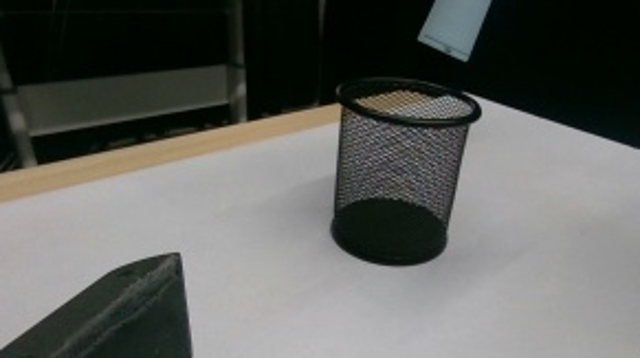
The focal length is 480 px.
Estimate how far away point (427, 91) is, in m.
0.328
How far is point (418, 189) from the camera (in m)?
0.287
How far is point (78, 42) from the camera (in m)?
1.445
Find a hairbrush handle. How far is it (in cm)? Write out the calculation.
Pixel: (460, 12)
Edge pixels: (436, 1), (483, 19)
Size in the image = √((483 − 436)² + (19 − 1)²) = 50 px
Real size ≈ 2.7 cm
Distance = focal length × real size / size in the image = 480 × 2.7 / 50 = 25.9 cm
